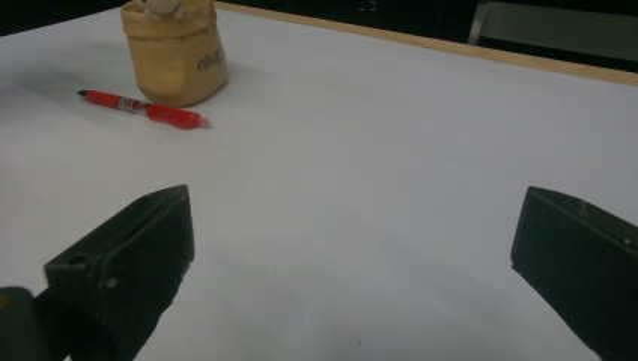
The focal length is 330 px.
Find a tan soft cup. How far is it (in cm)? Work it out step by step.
Pixel: (178, 56)
Endpoints: (133, 59), (218, 40)
Size in the image = √((218 - 133)² + (59 - 40)²) = 87 px
Physical size ≈ 7.3 cm
Depth = focal length × physical size / size in the image = 330 × 7.3 / 87 = 27.7 cm
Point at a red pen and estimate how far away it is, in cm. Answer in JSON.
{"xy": [184, 119], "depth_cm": 26.5}
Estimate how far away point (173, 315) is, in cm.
15.1
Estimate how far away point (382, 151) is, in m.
0.242
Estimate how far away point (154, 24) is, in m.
0.253
